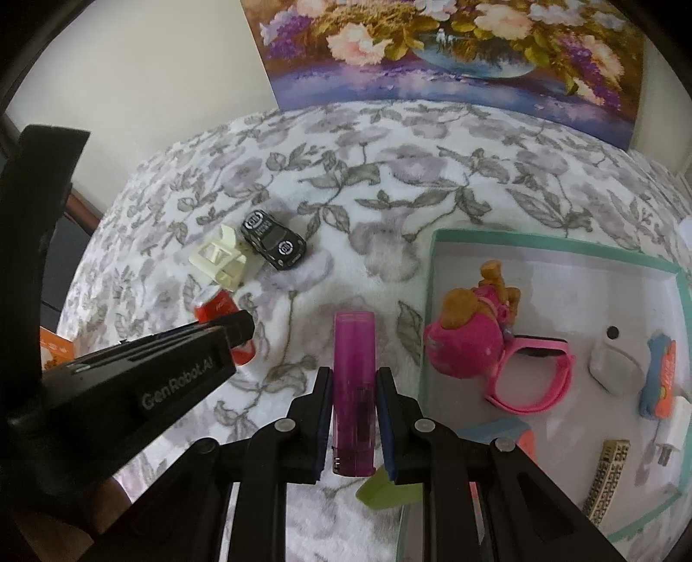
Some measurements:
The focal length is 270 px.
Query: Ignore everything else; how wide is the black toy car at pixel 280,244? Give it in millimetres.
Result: Maybe 31 mm.
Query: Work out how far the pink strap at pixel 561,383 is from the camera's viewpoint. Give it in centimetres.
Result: I'd say 12.4 cm.
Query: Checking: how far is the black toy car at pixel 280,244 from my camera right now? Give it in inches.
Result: It's roughly 8.3 in from the lens.
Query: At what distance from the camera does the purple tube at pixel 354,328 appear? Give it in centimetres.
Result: It's about 12.4 cm away.
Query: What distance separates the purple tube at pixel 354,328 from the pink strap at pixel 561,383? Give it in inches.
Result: About 5.4 in apart.
